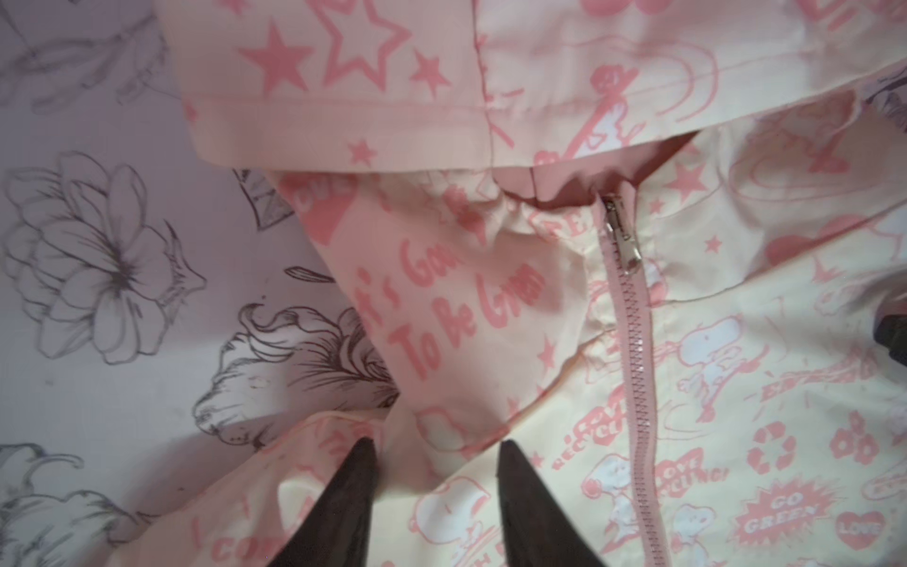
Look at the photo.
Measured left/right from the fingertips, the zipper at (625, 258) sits 75 mm to the right.
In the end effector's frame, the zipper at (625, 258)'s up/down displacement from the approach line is 37 mm up.
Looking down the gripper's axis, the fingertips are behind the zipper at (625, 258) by 55 mm.
